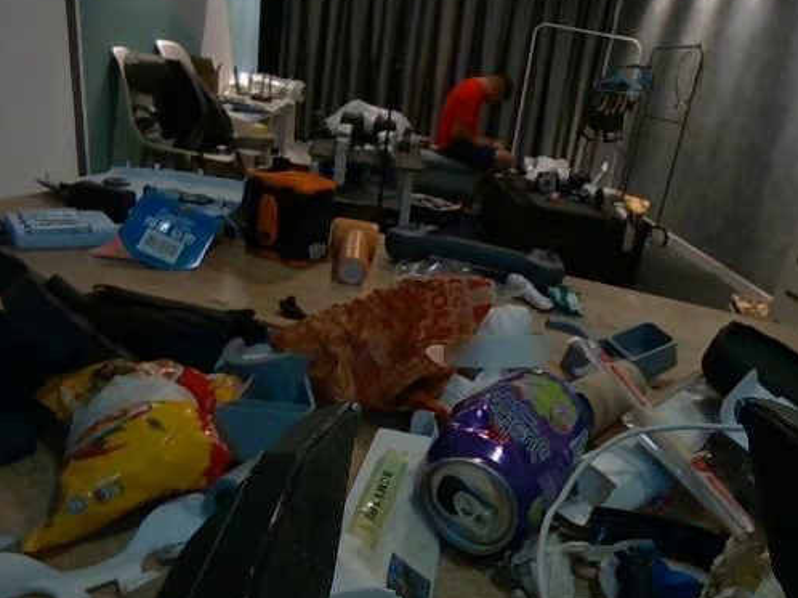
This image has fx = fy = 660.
Give an estimate of the overall length of the purple can. Roughly is fine.
Answer: Tip to tip, the purple can measures about 11 cm.
Would you mind estimating how wide the purple can is? Roughly is fine.
Answer: Width-wise, the purple can comes in at 7 cm.
How far from the camera would you say the purple can is? Roughly is fine.
Answer: The camera sees the purple can at a depth of 32 cm.
